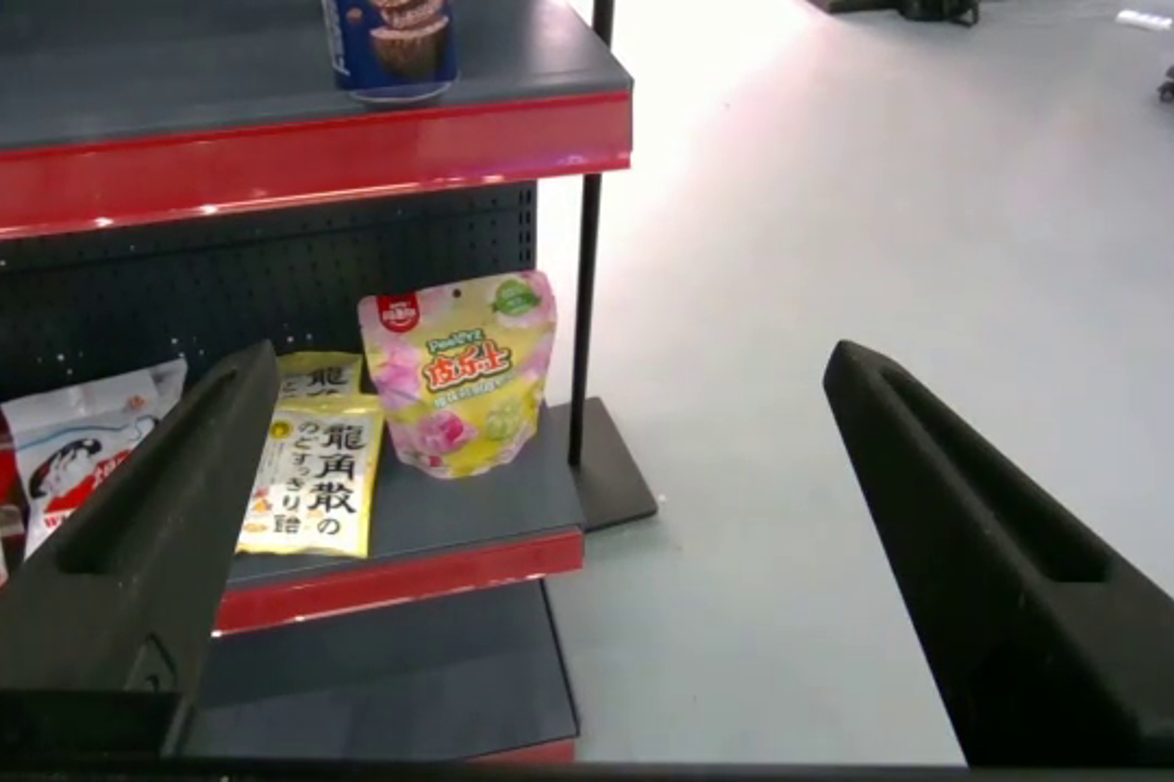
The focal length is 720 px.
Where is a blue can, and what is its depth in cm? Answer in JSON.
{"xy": [392, 35], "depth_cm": 34.1}
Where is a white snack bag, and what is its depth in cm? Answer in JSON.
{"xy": [77, 424], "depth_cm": 71.6}
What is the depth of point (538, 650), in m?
1.036
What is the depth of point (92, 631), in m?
0.072
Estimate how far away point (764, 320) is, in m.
1.701
